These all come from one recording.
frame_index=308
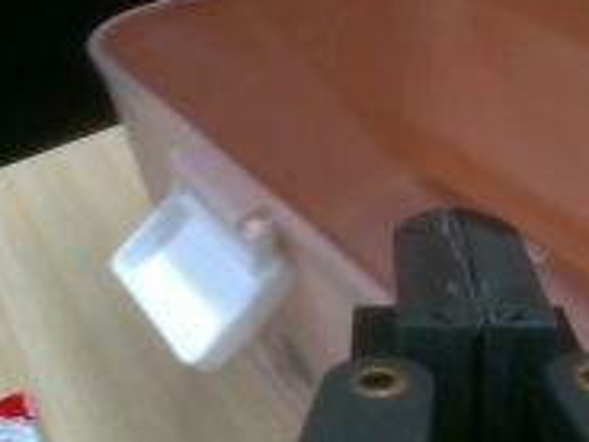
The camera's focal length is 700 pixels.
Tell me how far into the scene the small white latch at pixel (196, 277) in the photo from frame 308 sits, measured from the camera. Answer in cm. 16.8 centimeters.
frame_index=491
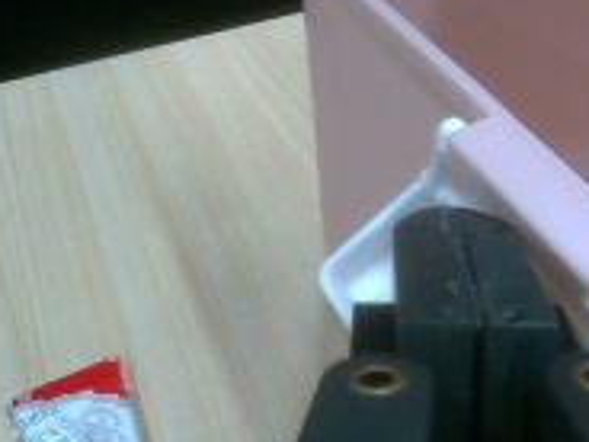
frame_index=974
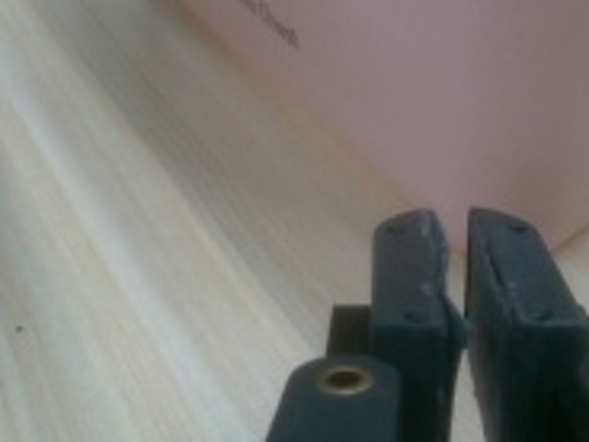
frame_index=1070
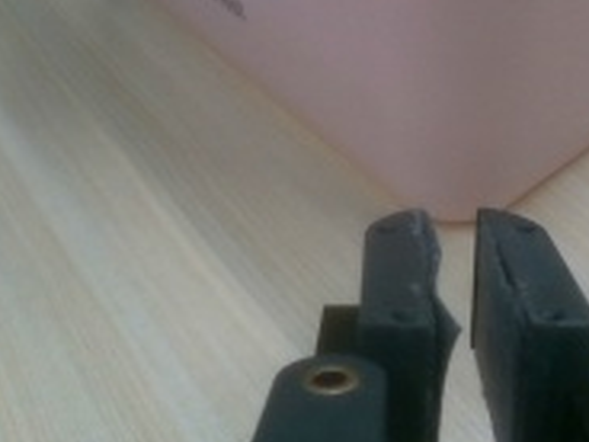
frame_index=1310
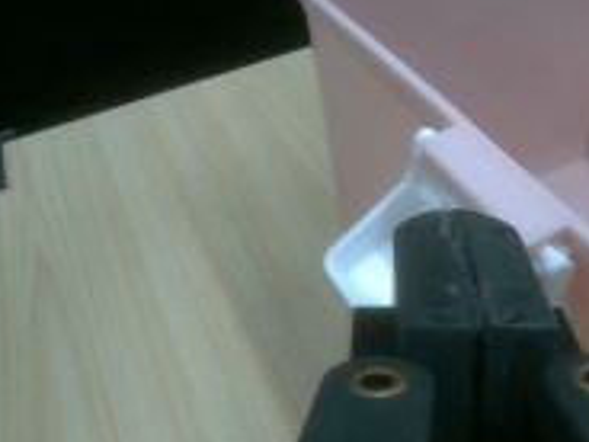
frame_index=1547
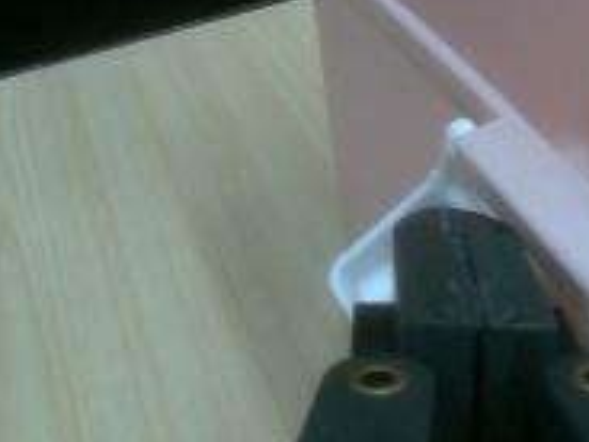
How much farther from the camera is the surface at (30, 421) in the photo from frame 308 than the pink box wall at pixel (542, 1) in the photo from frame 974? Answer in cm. 16.0 centimeters.
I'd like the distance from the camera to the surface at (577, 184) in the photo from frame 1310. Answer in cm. 28.9 centimeters.
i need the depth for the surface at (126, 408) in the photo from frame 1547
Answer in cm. 21.7 centimeters.
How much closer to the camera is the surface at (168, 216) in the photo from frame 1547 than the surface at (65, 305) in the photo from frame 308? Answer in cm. 5.7 centimeters.
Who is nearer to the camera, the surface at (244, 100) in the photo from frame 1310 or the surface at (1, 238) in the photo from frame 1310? The surface at (1, 238) in the photo from frame 1310.
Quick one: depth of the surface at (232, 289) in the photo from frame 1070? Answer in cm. 17.5 centimeters.
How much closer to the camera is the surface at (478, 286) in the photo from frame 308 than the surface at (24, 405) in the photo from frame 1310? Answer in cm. 17.1 centimeters.
